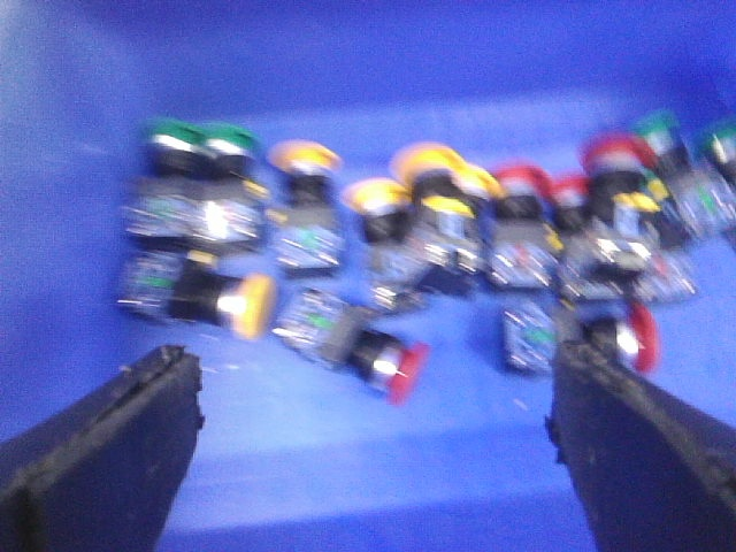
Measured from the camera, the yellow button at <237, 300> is 291 mm away.
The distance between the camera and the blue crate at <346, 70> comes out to 339 mm.
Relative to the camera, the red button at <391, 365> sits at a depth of 292 mm.
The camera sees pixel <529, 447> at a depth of 306 mm.
